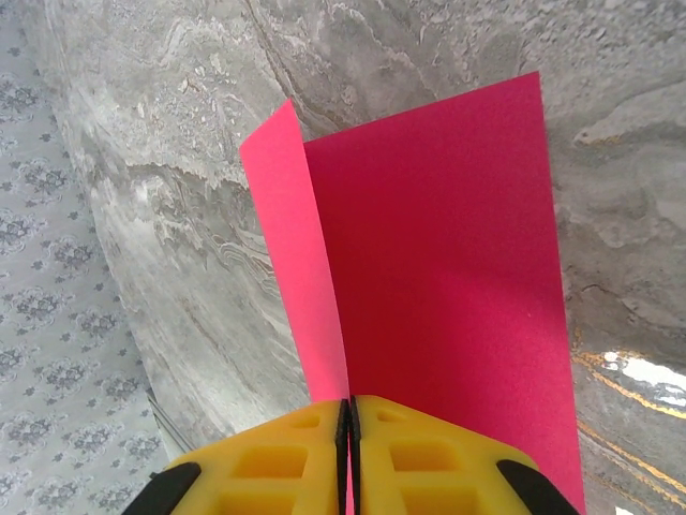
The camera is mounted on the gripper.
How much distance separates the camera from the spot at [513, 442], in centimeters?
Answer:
11.8 centimeters from the camera.
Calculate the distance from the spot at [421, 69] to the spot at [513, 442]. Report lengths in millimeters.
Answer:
About 105 millimeters, straight-line.
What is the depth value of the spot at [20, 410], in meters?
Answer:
0.603 meters or so.
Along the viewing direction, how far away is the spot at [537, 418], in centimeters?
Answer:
Approximately 11.1 centimeters.
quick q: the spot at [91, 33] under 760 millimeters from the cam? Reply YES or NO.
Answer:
YES
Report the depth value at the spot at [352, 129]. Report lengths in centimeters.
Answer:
Close to 12.4 centimeters.
